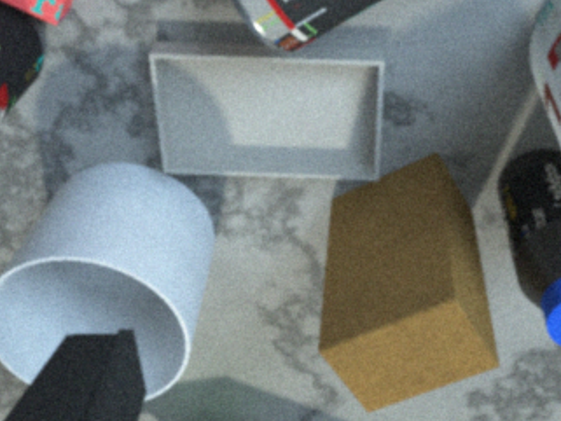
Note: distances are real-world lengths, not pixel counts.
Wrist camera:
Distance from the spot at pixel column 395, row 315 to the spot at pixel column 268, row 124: 5 inches
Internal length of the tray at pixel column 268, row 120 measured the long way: 4 inches
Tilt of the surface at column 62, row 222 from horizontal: 88 deg
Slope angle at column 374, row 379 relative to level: 0 deg
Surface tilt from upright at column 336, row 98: 90 deg
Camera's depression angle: 53 deg
